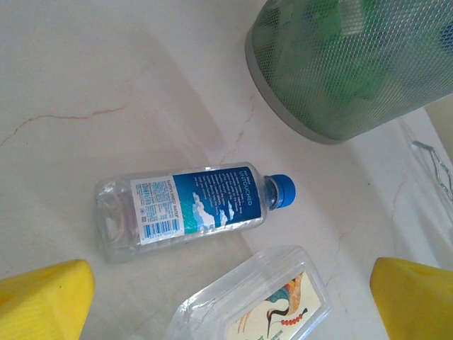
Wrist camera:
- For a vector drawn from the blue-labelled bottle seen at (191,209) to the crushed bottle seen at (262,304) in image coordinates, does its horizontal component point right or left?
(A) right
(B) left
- A
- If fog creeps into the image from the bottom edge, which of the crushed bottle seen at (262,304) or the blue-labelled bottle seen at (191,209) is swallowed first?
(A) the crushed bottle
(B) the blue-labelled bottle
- A
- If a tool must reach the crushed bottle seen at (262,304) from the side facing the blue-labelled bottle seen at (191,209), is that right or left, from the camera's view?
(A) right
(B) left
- B
